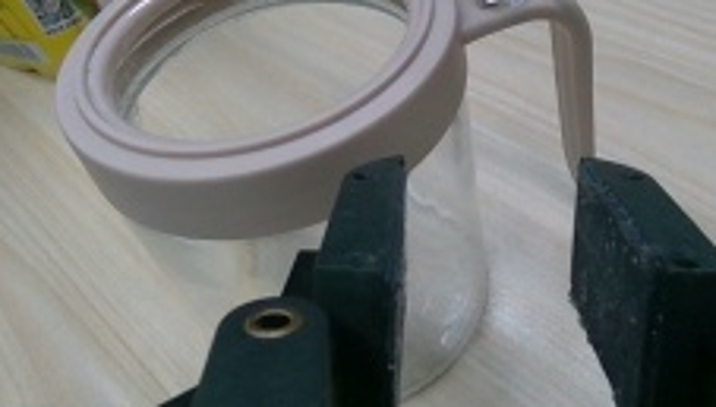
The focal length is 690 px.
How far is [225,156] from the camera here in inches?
4.42

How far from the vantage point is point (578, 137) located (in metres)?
0.16

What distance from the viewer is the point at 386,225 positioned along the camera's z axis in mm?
79

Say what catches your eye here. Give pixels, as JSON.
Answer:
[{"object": "jar", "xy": [427, 250]}]

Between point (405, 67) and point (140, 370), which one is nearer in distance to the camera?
point (405, 67)

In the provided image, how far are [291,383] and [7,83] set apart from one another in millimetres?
300

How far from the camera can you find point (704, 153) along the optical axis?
0.690 feet

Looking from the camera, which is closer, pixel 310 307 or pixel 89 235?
pixel 310 307

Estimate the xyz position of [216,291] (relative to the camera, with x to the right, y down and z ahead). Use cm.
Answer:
(-2.5, 1.6, 12.7)

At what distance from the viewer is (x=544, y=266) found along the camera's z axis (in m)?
0.20

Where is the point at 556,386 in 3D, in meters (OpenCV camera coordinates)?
(0.051, 0.046, 0.172)

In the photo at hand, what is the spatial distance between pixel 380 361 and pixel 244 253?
0.06 metres

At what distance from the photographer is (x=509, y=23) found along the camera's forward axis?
0.430ft

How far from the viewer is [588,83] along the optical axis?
5.92 inches

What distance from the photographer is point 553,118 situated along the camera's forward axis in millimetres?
234

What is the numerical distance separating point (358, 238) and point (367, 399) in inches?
0.68

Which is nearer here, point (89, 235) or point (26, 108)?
point (89, 235)
